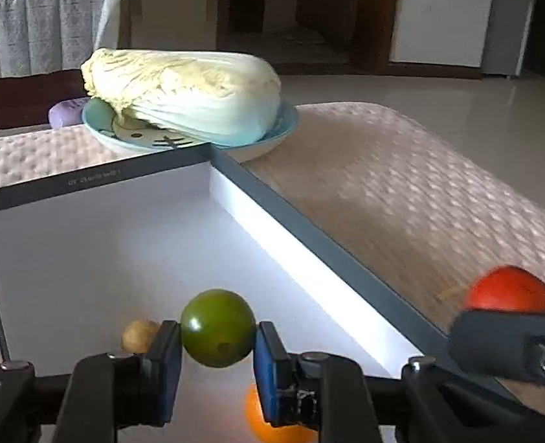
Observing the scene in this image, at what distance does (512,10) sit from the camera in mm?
2769

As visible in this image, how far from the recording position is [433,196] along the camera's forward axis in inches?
16.16

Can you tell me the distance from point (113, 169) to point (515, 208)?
344 mm

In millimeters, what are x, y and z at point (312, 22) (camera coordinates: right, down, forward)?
(310, -1426, 3271)

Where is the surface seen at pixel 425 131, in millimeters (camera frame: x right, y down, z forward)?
(181, -104, 543)

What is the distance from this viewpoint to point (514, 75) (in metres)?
3.190

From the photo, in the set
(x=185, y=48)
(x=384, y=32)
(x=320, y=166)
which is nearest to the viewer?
(x=320, y=166)

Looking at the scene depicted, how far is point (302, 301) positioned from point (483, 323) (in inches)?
6.35

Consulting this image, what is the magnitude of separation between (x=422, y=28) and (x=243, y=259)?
8.771 feet

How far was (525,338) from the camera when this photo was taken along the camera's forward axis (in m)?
0.113

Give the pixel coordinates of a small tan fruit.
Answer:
(139,336)

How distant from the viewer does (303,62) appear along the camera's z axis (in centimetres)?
261.0

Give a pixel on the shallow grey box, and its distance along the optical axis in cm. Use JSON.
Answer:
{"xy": [116, 184], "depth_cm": 32.0}

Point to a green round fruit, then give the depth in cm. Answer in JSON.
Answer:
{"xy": [218, 336], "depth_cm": 14.5}

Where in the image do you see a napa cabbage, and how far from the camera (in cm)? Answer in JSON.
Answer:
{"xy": [181, 93], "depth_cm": 40.7}

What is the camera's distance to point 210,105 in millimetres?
400

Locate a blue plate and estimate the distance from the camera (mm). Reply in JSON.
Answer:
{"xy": [252, 148], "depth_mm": 407}

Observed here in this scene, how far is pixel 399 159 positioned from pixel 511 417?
41.3cm

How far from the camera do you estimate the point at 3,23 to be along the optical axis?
134.0cm

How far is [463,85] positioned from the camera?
2.825 metres

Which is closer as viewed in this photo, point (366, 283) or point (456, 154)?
point (366, 283)

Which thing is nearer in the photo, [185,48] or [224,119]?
[224,119]
